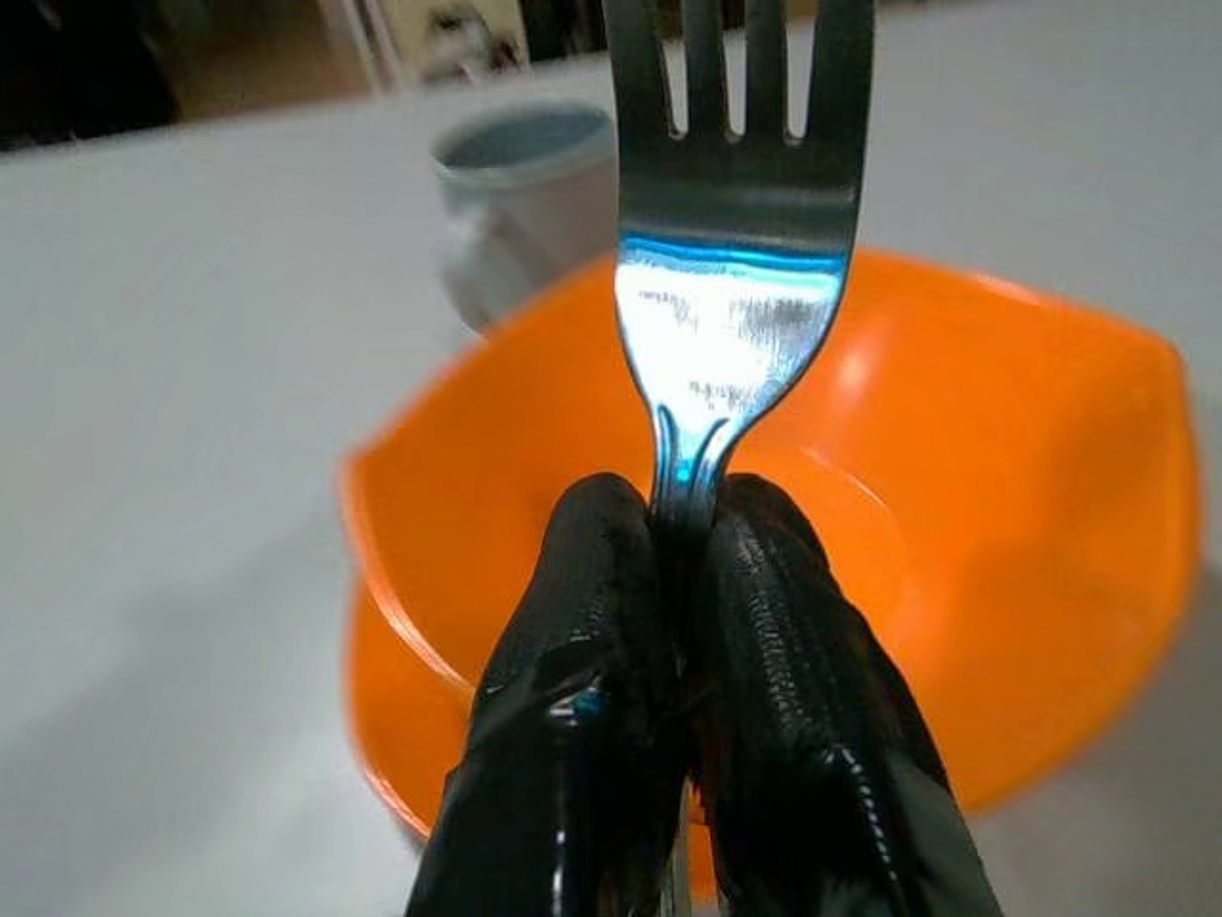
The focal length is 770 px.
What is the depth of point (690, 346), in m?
0.10
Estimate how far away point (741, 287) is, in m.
0.10
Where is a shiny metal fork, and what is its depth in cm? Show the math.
Location: (736, 224)
Edge pixels: (617, 270), (846, 270)
Apparent size = 846 - 617 = 229 px
Physical size ≈ 3.1 cm
Distance from the camera = focal length × physical size / apparent size = 770 × 3.1 / 229 = 10.4 cm
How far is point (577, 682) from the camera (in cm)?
6.0
